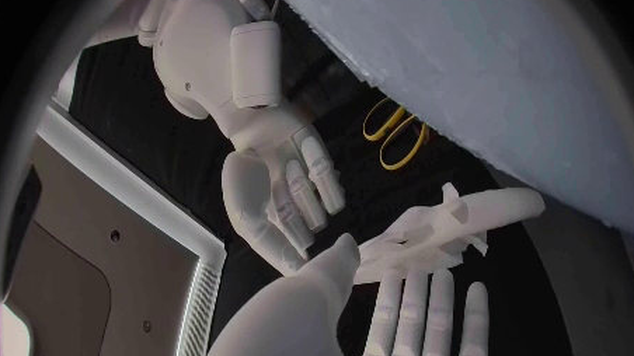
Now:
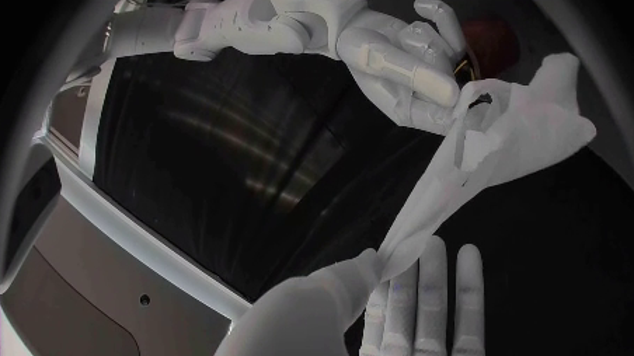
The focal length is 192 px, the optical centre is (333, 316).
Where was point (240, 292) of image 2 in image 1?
[210, 227]
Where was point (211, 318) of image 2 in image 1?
[179, 253]
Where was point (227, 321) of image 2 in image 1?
[195, 257]
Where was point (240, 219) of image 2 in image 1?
[214, 156]
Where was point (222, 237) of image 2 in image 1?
[195, 172]
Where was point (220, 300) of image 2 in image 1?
[189, 235]
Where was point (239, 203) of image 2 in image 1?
[214, 141]
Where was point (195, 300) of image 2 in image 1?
[165, 234]
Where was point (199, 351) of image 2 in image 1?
[167, 286]
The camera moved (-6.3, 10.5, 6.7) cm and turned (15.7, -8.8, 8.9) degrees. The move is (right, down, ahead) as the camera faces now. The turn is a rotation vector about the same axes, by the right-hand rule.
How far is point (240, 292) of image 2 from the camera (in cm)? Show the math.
Match in image 1: (210, 227)
Lens distortion: too large to triangulate
Depth by eye ≈ 142.2 cm
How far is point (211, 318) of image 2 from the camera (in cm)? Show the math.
Match in image 1: (179, 253)
Lens distortion: too large to triangulate
Depth by eye ≈ 114.4 cm
